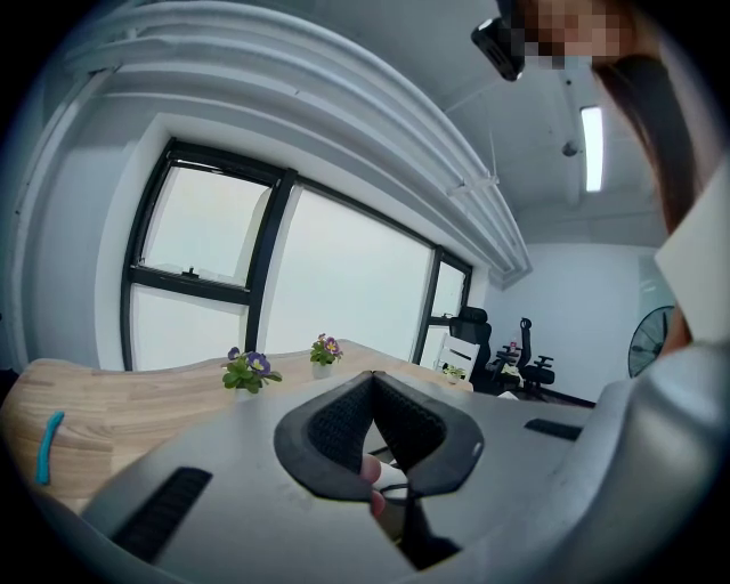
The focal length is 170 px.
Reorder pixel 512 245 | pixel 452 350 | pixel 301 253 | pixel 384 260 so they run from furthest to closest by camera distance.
pixel 512 245
pixel 384 260
pixel 452 350
pixel 301 253

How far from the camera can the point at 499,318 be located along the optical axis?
2663mm

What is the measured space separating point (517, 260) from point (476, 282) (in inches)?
30.88

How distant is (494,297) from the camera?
246.8cm

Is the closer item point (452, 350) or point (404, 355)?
point (452, 350)

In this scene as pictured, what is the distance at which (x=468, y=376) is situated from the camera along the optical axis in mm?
1116

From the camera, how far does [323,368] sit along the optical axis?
0.54 meters

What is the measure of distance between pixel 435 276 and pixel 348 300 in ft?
3.56

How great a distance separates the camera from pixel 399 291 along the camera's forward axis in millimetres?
1745

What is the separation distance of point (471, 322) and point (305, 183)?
2.11 m

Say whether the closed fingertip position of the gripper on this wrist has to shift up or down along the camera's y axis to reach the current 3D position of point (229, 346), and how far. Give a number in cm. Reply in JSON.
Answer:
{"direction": "down", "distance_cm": 33.3}

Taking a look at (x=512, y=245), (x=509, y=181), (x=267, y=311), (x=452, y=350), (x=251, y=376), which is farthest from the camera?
(x=509, y=181)

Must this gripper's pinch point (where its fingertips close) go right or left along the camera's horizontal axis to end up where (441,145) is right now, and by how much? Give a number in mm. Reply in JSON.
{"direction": "right", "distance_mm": 440}

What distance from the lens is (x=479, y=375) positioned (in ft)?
5.42

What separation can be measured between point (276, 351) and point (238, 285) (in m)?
0.56

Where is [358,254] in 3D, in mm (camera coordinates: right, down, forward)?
(-76, -299, 1452)

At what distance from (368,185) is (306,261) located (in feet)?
2.31

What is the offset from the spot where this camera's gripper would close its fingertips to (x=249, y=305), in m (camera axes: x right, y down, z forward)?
(-0.764, 0.045, 0.861)

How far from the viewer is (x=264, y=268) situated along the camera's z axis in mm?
996

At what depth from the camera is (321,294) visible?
1316 millimetres

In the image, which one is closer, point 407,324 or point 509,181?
point 407,324

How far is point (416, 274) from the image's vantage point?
1854mm

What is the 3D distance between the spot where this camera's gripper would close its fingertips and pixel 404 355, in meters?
1.96

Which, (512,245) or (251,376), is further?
(512,245)

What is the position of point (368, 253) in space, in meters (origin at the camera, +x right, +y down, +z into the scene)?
(0.012, -0.320, 1.504)

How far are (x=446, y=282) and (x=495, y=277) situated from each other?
1112mm

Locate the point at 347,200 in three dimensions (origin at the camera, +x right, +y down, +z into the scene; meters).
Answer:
(-0.162, -0.719, 1.283)
